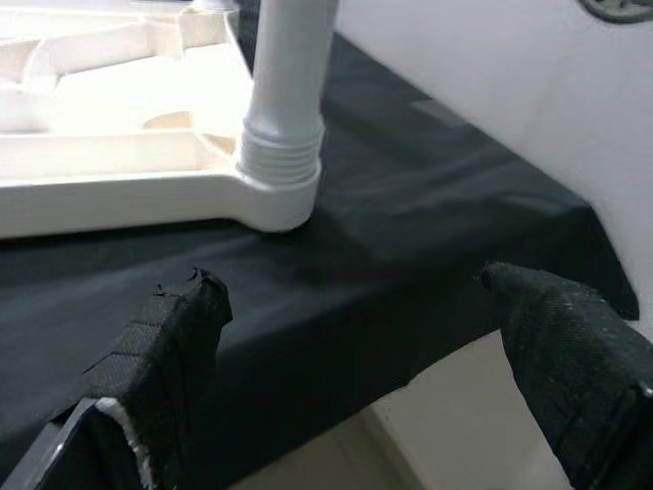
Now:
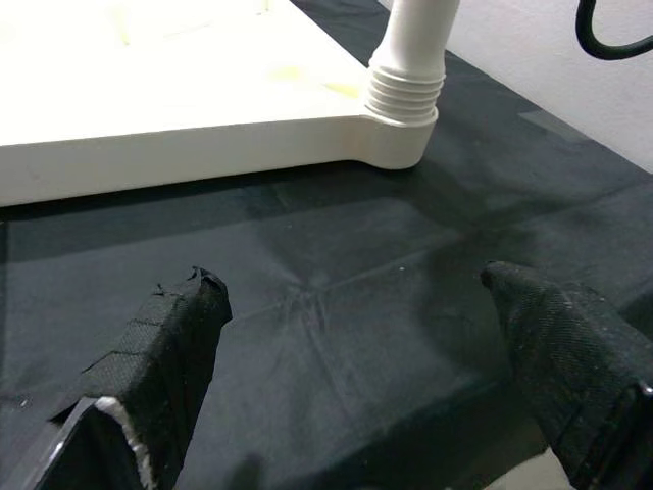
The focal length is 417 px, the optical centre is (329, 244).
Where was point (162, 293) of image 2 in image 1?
on the gripper
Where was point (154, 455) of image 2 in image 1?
on the gripper
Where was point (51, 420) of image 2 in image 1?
on the gripper
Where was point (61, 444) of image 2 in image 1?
on the gripper
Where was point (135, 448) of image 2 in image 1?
on the gripper
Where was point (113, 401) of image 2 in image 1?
on the gripper
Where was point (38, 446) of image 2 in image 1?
on the gripper
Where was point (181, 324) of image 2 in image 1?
on the gripper
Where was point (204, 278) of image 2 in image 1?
on the gripper
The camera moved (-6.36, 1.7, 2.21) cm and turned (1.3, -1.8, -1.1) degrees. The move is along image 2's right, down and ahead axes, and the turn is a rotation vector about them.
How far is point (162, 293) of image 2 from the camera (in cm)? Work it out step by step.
Same point in image 1: it moves with the camera, so can't triangulate
Depth by eye ≈ 8.3 cm
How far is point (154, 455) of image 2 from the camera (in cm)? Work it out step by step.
Same point in image 1: it moves with the camera, so can't triangulate
Depth by eye ≈ 6.8 cm
